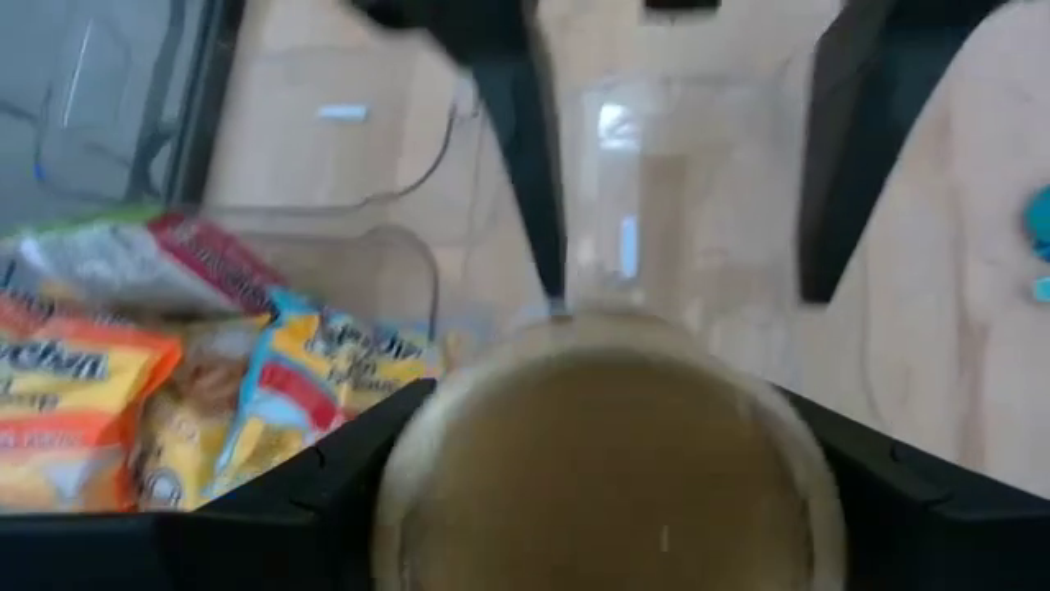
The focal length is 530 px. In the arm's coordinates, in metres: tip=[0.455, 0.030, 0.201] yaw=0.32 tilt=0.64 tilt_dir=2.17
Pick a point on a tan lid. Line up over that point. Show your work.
Tan lid: pixel (607, 444)
Where the gripper would land: (578, 394)
Gap right in the picture: about 0.008 m
Gap up in the picture: about -0.010 m
Picture right, in the arm's axes = (cos(yaw), sin(yaw)) = (cos(0.32), sin(0.32)) = (0.949, 0.315)
Picture up, in the arm's axes = (-sin(yaw), cos(yaw)) = (-0.315, 0.949)
Move = gap right * picture right + gap up * picture up = 0.008 * (0.949, 0.315) + (-0.010) * (-0.315, 0.949) = (0.011, -0.007) m
Target = tip + move = (0.455, 0.030) + (0.011, -0.007) = (0.466, 0.023) m
Length of the move = sqrt(0.011^2 + (-0.007)^2) = 0.013 m
Lined up before the move (within 0.02 m)? 0.013 < 0.02, so yes
